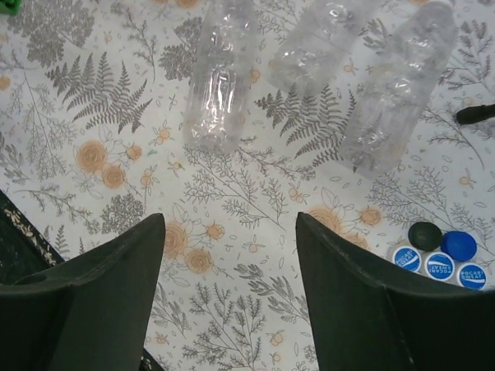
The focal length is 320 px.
(1) To approach the blue cap at (460,245) from its side facing away from the gripper, should you come in from the right or left, in the camera's view?
Solution: right
(2) To make more packing room between the gripper and the blue cap at (460,245), which direction should the blue cap at (460,245) be pushed, as seen from the camera, right or left?
Solution: right
